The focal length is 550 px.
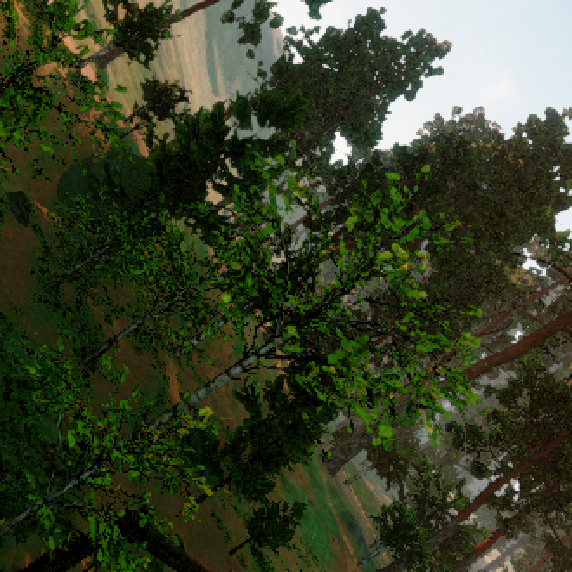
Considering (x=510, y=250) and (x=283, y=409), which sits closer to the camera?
(x=283, y=409)

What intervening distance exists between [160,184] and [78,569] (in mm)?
17285

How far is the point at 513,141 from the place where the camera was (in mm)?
56460

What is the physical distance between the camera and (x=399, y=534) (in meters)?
41.7

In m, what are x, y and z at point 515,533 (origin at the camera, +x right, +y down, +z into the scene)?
(18.14, 19.28, 51.45)

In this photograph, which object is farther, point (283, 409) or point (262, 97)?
point (283, 409)

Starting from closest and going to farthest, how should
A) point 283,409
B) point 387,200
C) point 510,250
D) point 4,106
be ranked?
point 4,106, point 387,200, point 283,409, point 510,250

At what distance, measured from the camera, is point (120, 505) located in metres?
18.5

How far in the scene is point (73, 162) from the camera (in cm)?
2988

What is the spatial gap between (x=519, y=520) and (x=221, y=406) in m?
30.7

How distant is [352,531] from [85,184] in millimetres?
32666

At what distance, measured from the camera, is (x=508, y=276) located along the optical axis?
2461 inches

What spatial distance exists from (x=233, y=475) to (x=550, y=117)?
49.1m

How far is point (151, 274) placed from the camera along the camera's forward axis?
19.5 meters

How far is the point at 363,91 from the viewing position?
52.9 metres

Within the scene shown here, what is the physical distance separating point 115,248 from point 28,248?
3.61m

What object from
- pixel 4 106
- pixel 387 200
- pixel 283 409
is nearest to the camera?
pixel 4 106

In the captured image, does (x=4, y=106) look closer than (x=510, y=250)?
Yes

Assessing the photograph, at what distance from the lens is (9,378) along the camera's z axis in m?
16.2

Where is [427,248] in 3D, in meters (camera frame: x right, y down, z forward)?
(13.91, -4.34, 58.16)

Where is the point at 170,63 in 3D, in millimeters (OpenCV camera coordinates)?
(-14690, -28368, 65422)

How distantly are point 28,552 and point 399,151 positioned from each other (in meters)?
41.7

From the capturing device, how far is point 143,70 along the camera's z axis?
2151 inches
